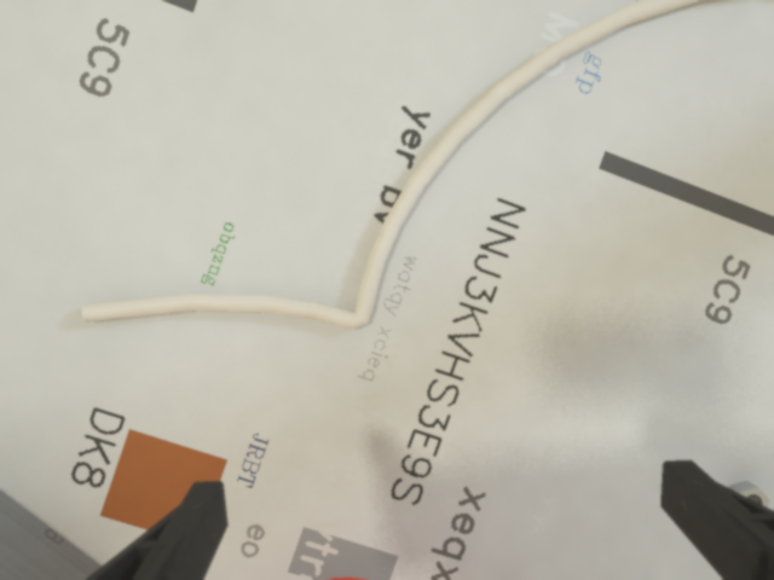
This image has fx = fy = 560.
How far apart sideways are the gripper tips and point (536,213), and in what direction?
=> Roughly 0.047 m to the right for point (536,213).
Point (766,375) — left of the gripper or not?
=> no
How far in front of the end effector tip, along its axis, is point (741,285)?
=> Point (741,285) is 0.111 m ahead.
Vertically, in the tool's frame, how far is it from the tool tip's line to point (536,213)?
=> Nudge it 0.053 m up.
